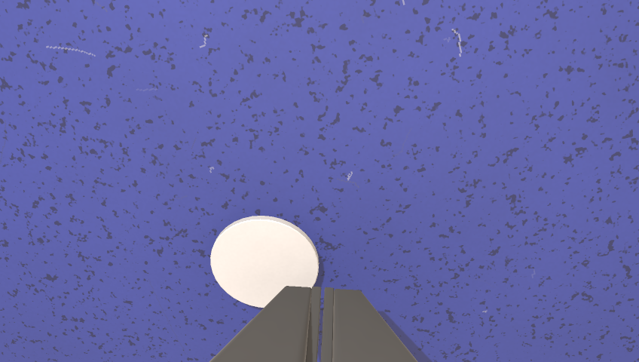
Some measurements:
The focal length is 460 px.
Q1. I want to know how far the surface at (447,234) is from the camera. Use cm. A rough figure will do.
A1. The camera sees the surface at (447,234) at a depth of 10 cm.

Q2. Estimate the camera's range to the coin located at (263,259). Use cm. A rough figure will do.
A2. In this image, the depth of the coin located at (263,259) is roughly 11 cm.

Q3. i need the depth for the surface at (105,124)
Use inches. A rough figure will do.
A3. The camera sees the surface at (105,124) at a depth of 4 in.

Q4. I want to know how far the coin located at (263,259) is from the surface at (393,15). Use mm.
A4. As the crow flies, the coin located at (263,259) to the surface at (393,15) is 60 mm.

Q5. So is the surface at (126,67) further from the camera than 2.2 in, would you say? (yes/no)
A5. yes

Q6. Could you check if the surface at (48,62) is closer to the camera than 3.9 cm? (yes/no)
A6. no

